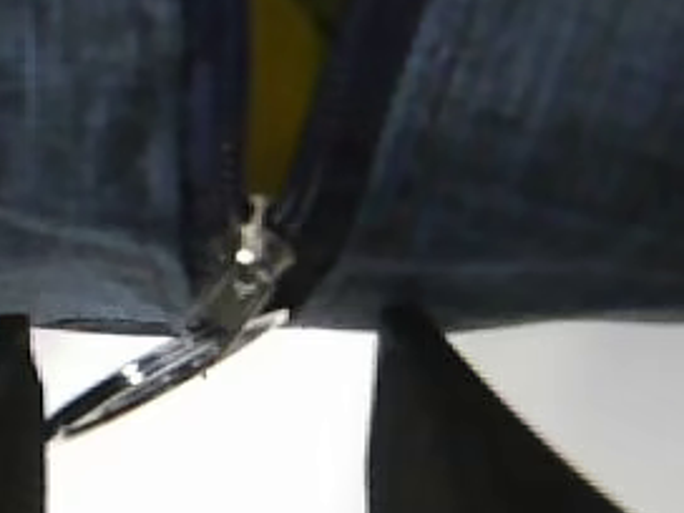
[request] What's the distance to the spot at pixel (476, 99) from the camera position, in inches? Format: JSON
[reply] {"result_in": 3.8}
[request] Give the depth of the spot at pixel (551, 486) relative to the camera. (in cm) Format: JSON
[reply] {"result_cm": 9.0}
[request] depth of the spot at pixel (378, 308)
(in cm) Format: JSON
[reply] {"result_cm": 12.3}
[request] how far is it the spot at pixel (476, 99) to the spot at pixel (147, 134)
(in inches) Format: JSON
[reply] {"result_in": 1.0}
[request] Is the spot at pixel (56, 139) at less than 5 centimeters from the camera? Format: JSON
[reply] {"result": false}
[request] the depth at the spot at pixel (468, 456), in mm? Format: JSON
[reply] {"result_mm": 93}
